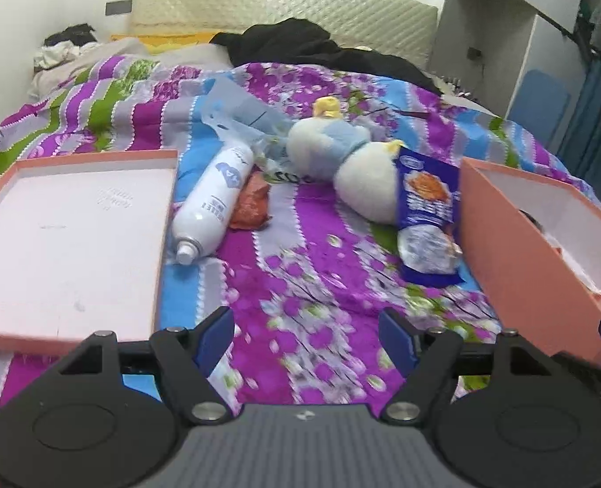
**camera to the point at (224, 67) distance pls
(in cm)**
The point at (224, 67) has a depth from the camera of 85 cm.

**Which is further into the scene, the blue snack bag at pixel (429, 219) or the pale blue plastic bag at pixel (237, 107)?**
Measured from the camera, the farther of the blue snack bag at pixel (429, 219) and the pale blue plastic bag at pixel (237, 107) is the pale blue plastic bag.

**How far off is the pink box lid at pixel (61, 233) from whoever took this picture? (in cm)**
The distance from the camera to the pink box lid at pixel (61, 233) is 34 cm.

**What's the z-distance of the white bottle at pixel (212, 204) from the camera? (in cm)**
Looking through the camera, the white bottle at pixel (212, 204) is about 35 cm away.

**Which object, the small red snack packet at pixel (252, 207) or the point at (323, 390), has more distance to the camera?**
From the camera's viewpoint, the farther of the small red snack packet at pixel (252, 207) and the point at (323, 390) is the small red snack packet at pixel (252, 207).

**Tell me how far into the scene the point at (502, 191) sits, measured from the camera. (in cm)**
The range from the camera to the point at (502, 191) is 48 cm.

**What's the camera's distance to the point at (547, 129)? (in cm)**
In camera coordinates, the point at (547, 129) has a depth of 137 cm.

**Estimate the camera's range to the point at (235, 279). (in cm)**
Along the camera's viewing axis, the point at (235, 279) is 33 cm out.

